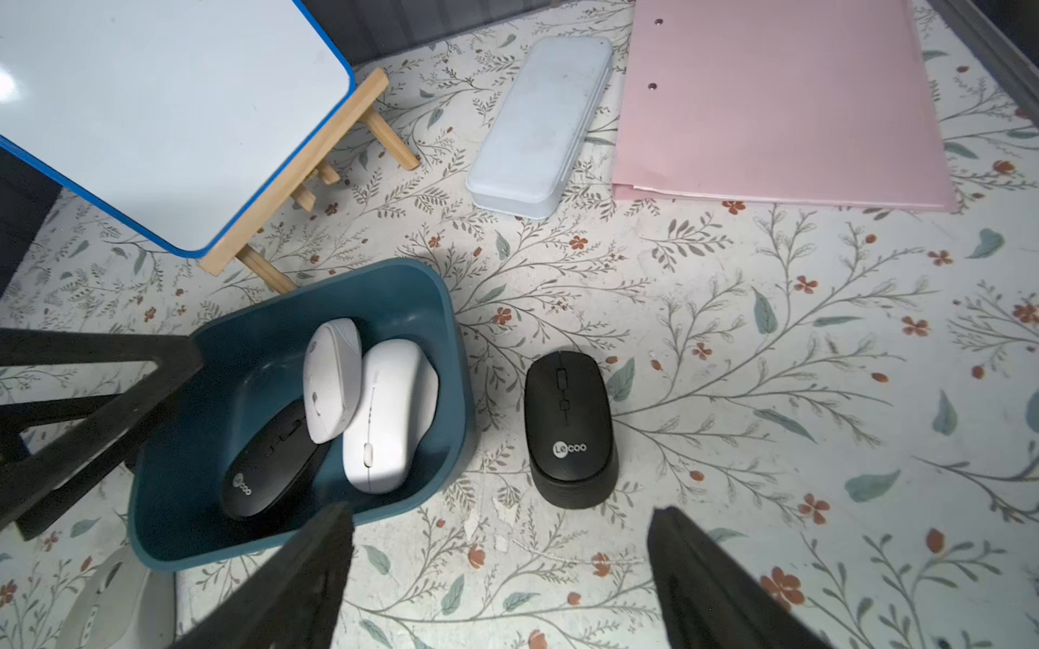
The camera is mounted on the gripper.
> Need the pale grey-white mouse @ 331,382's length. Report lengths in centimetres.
8.6 centimetres
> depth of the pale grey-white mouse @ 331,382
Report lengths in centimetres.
26.5 centimetres
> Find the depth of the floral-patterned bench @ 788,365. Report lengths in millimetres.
248 millimetres
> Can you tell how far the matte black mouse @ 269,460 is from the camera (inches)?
11.0 inches
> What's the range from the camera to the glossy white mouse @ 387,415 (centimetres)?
26.7 centimetres
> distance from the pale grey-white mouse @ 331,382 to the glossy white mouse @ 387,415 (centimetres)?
4.6 centimetres
